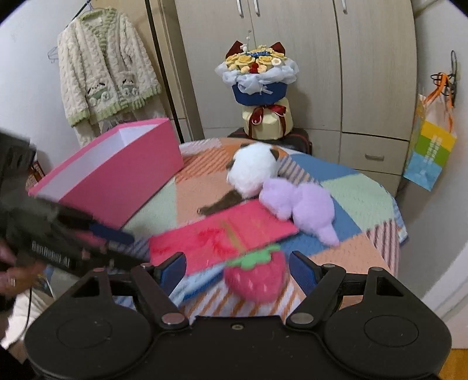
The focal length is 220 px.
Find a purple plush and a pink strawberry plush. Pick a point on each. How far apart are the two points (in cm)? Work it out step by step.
Purple plush: pixel (309, 202), depth ≈ 26.3 cm
Pink strawberry plush: pixel (256, 276), depth ≈ 19.6 cm
Difference across the image ≈ 10.1 cm
Depth difference = 26.3 − 19.6 = 6.7 cm
Total distance = √(difference across the image² + depth difference²) = √(10.1² + 6.7²) = 12.1 cm
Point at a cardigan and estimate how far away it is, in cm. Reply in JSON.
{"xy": [108, 75], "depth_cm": 81.9}
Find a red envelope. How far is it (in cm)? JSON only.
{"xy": [242, 229], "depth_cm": 26.8}
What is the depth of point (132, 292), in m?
0.082
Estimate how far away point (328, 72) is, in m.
0.711
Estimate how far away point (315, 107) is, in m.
0.835
